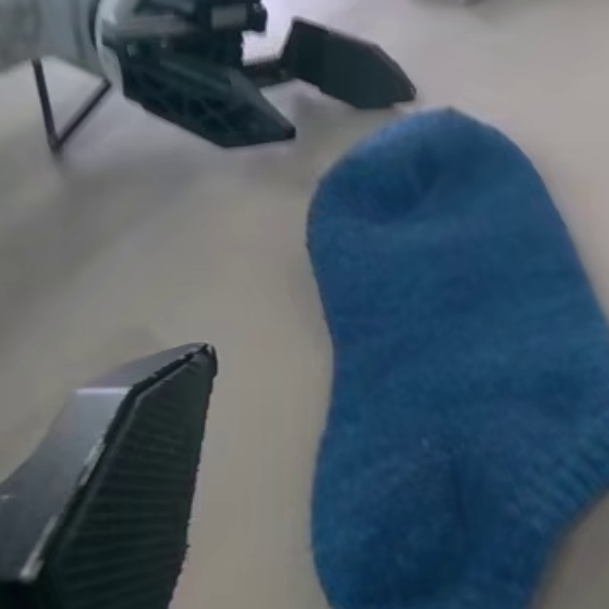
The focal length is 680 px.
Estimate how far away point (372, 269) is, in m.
0.22
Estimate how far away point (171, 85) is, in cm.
25.3
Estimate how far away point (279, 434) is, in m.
0.20
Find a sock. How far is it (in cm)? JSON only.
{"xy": [453, 398], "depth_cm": 17.8}
